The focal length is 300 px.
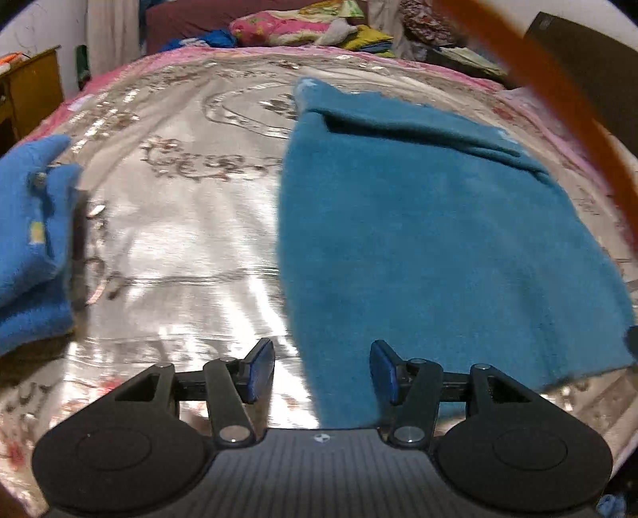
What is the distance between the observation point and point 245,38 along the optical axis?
4.144 feet

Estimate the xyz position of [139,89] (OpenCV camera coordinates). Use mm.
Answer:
(-416, -427, 479)

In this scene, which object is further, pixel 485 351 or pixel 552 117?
pixel 552 117

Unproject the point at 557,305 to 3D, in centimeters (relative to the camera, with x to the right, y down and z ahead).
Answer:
(20.2, 2.4, 19.6)

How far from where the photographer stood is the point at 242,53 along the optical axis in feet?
2.358

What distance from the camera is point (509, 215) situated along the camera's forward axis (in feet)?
0.864

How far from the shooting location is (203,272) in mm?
189

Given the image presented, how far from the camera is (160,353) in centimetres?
15.3

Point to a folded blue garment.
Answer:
(28, 255)

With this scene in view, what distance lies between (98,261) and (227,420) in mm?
198

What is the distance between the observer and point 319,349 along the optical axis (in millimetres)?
154

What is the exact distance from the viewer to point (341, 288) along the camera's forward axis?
176 millimetres

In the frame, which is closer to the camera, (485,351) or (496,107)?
(485,351)

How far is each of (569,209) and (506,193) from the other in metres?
0.144

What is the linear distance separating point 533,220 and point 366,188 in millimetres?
203

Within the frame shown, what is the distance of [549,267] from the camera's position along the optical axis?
222mm

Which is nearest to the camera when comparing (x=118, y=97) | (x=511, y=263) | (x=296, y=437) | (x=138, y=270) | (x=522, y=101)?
(x=296, y=437)

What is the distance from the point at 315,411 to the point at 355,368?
3.0cm
